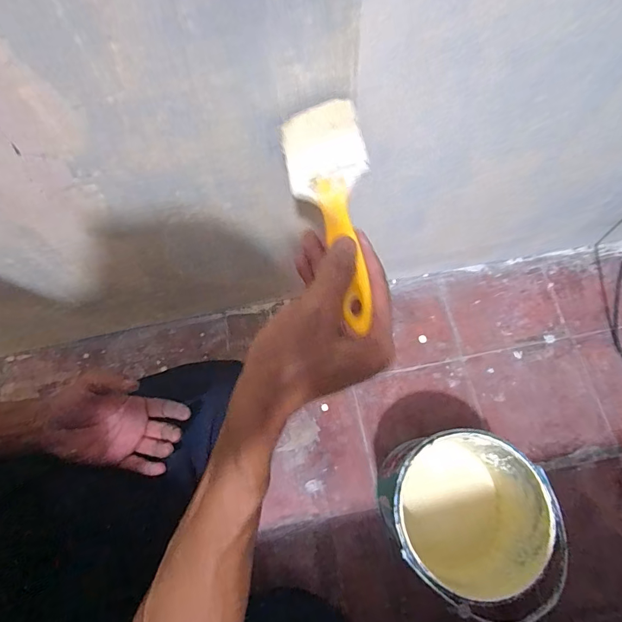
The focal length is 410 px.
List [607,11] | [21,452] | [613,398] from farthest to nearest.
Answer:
[613,398] → [21,452] → [607,11]

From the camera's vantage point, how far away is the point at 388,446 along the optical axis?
0.67 meters

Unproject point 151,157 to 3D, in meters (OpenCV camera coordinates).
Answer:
(-0.147, -0.141, 0.375)

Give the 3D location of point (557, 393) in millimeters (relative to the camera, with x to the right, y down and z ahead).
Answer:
(416, 140, 687)

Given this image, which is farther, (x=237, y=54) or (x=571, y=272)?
(x=571, y=272)

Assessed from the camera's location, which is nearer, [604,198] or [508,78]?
[508,78]

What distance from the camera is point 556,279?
75.4 cm

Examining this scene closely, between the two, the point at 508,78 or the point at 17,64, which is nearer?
the point at 17,64

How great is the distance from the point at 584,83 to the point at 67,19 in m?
0.44

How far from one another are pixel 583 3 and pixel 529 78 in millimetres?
65

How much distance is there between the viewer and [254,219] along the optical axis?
49.8 cm

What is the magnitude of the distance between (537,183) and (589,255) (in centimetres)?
32.0

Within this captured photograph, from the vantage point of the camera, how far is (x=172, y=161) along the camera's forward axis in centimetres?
38.5

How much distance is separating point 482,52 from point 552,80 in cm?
9.6

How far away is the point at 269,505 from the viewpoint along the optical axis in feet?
2.09

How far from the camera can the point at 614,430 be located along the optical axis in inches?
26.19

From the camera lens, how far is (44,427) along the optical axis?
432 millimetres

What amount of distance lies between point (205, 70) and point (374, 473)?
1.947ft

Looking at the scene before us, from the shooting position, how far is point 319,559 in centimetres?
61.5

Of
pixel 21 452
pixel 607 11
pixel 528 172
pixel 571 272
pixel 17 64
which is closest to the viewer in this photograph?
pixel 17 64

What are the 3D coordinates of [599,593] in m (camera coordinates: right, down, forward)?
(0.414, 0.405, 0.585)

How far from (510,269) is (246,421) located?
0.67m

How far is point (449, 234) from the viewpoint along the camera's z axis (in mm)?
637
